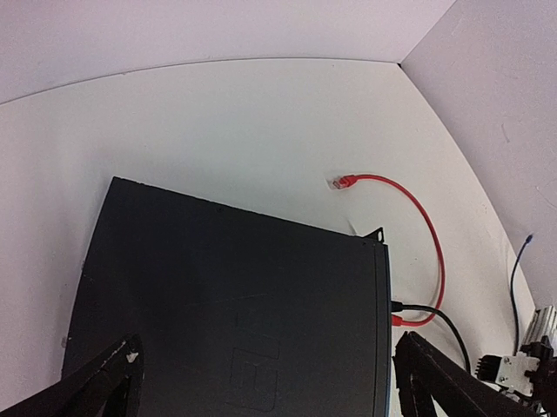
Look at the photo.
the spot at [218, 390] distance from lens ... 7.6 inches.
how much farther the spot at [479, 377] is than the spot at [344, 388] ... 1.4 inches.
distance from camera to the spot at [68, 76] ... 11.5 inches.
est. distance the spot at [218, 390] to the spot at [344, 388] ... 4.5 inches.
